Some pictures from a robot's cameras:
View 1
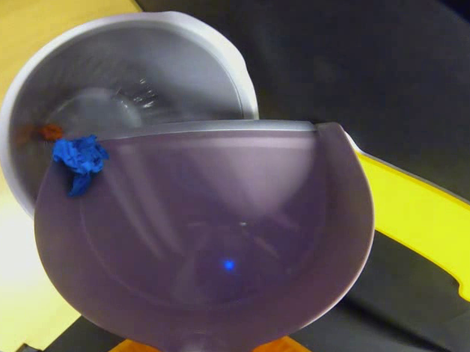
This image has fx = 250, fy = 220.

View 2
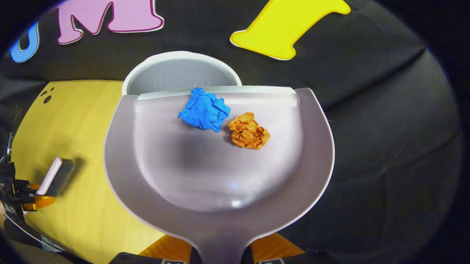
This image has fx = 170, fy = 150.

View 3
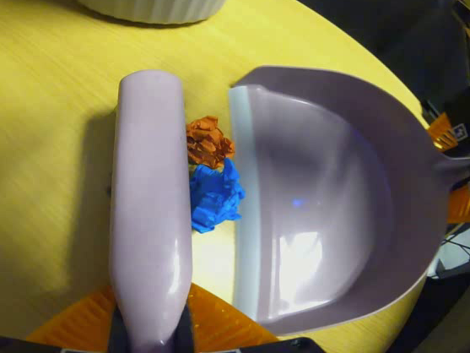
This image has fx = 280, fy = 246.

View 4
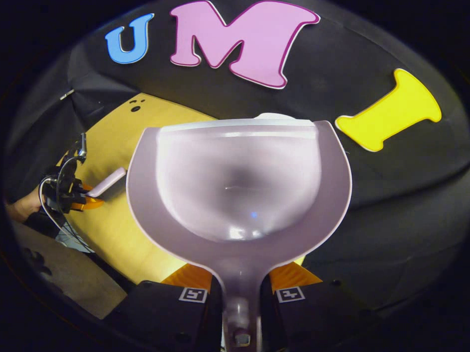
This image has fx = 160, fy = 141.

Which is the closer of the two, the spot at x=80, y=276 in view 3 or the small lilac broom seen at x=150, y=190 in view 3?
Closer: the small lilac broom seen at x=150, y=190 in view 3
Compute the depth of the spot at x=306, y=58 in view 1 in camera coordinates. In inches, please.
Roughly 7 inches.
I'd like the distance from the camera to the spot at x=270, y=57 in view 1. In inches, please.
Somewhere near 8 inches.
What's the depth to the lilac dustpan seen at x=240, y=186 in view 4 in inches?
Approximately 7 inches.
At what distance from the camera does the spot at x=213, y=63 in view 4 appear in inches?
12 inches, roughly.
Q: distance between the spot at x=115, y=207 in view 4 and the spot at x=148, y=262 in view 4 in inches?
approx 8 inches
